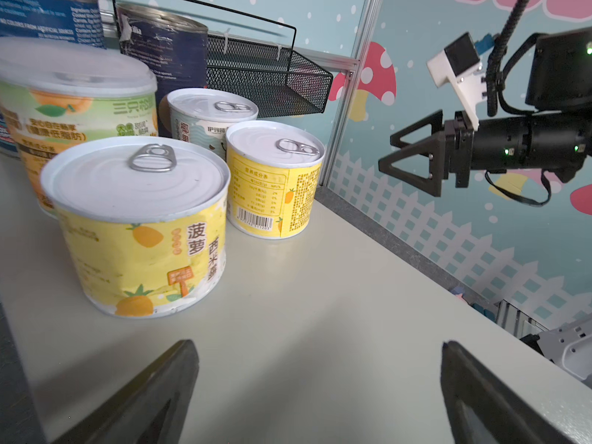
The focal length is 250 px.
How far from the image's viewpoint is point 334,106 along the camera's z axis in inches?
34.57

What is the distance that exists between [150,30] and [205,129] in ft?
0.321

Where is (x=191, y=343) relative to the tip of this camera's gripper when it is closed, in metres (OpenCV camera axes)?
(-0.047, -0.005, 0.003)

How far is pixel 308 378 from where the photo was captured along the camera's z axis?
0.126m

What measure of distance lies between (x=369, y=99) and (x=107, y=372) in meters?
0.914

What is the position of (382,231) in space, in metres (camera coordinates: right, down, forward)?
(0.317, 0.030, 0.881)

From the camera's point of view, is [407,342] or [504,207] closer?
[407,342]

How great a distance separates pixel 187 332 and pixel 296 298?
6.3cm

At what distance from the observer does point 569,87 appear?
0.198 metres

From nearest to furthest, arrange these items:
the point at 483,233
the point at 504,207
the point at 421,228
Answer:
the point at 504,207 → the point at 483,233 → the point at 421,228

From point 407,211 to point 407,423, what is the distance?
81.5cm

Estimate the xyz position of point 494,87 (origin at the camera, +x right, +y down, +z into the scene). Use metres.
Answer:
(0.212, -0.135, 0.243)

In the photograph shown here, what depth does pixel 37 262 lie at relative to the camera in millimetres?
150

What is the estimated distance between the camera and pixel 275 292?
0.163 metres

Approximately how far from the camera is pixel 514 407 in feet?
0.198

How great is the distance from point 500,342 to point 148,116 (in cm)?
27.6

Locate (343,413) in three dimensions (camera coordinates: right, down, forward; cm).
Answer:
(2.3, 8.4, 11.8)

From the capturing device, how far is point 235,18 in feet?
1.695

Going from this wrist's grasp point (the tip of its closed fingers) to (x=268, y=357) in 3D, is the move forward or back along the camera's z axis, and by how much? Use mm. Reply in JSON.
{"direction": "forward", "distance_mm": 36}

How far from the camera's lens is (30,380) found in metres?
0.111

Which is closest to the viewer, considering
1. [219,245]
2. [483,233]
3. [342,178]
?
[219,245]

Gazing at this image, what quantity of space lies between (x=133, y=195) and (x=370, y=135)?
872 mm

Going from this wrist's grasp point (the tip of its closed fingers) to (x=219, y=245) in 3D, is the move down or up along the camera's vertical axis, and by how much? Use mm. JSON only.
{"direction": "up", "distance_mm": 36}

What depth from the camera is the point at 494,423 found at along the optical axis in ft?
0.210

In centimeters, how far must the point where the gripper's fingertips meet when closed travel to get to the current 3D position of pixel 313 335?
5.2

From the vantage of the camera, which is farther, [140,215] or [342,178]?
[342,178]

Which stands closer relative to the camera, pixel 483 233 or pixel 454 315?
pixel 454 315
